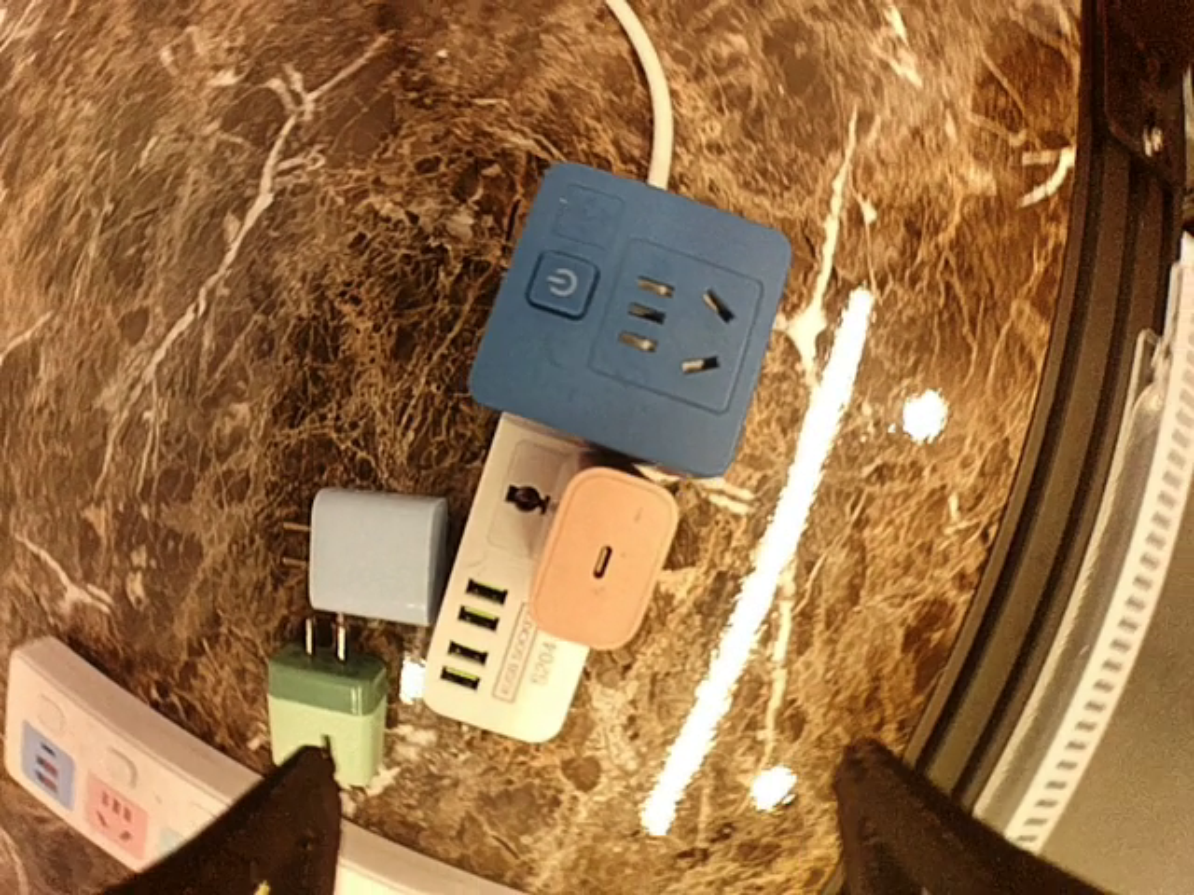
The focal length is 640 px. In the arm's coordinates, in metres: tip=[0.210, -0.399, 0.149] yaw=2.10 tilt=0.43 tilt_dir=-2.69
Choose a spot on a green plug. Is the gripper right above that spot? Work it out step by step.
Green plug: pixel (327, 687)
Spot straight below the gripper: (581, 604)
Error right in the picture ≈ -0.088 m
Error up in the picture ≈ -0.025 m
Picture right, in the arm's axes = (cos(yaw), sin(yaw)) = (cos(2.10), sin(2.10)) = (-0.505, 0.863)
Picture up, in the arm's axes = (-sin(yaw), cos(yaw)) = (-0.863, -0.505)
Move = error right × picture right + error up × picture up = -0.088 × (-0.505, 0.863) + (-0.025) × (-0.863, -0.505) = (0.066, -0.063) m
Goal = tip + move = (0.210, -0.399) + (0.066, -0.063) = (0.276, -0.462) m
Distance to move = √(0.066² + (-0.063)²) = 0.091 m
Lined up (within 0.02 m)? 0.091 ≥ 0.02, so no
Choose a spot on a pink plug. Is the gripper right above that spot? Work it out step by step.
Pink plug: pixel (601, 556)
Spot straight below the gripper: (581, 604)
Error right in the picture ≈ 0.005 m
Error up in the picture ≈ 0.030 m
Picture right, in the arm's axes = (cos(yaw), sin(yaw)) = (cos(2.10), sin(2.10)) = (-0.505, 0.863)
Picture up, in the arm's axes = (-sin(yaw), cos(yaw)) = (-0.863, -0.505)
Move = error right × picture right + error up × picture up = 0.005 × (-0.505, 0.863) + 0.030 × (-0.863, -0.505) = (-0.028, -0.011) m
Goal = tip + move = (0.210, -0.399) + (-0.028, -0.011) = (0.182, -0.410) m
Distance to move = √((-0.028)² + (-0.011)²) = 0.030 m
Lined up (within 0.02 m)? 0.030 ≥ 0.02, so no
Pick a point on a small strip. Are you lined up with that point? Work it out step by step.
Small strip: pixel (500, 644)
Spot straight below the gripper: (581, 604)
Error right in the picture ≈ -0.025 m
Error up in the picture ≈ -0.006 m
Picture right, in the arm's axes = (cos(yaw), sin(yaw)) = (cos(2.10), sin(2.10)) = (-0.505, 0.863)
Picture up, in the arm's axes = (-sin(yaw), cos(yaw)) = (-0.863, -0.505)
Move = error right × picture right + error up × picture up = -0.025 × (-0.505, 0.863) + (-0.006) × (-0.863, -0.505) = (0.018, -0.019) m
Goal = tip + move = (0.210, -0.399) + (0.018, -0.019) = (0.228, -0.418) m
Distance to move = √(0.018² + (-0.019)²) = 0.026 m
Lined up (within 0.02 m)? 0.026 ≥ 0.02, so no
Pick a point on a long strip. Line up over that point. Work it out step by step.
Long strip: pixel (73, 765)
Spot straight below the gripper: (581, 604)
Error right in the picture ≈ -0.223 m
Error up in the picture ≈ -0.078 m
Picture right, in the arm's axes = (cos(yaw), sin(yaw)) = (cos(2.10), sin(2.10)) = (-0.505, 0.863)
Picture up, in the arm's axes = (-sin(yaw), cos(yaw)) = (-0.863, -0.505)
Move = error right × picture right + error up × picture up = -0.223 × (-0.505, 0.863) + (-0.078) × (-0.863, -0.505) = (0.180, -0.153) m
Goal = tip + move = (0.210, -0.399) + (0.180, -0.153) = (0.390, -0.552) m
Distance to move = √(0.180² + (-0.153)²) = 0.236 m
Lined up to begin with (within 0.02 m)? 0.236 ≥ 0.02, so no
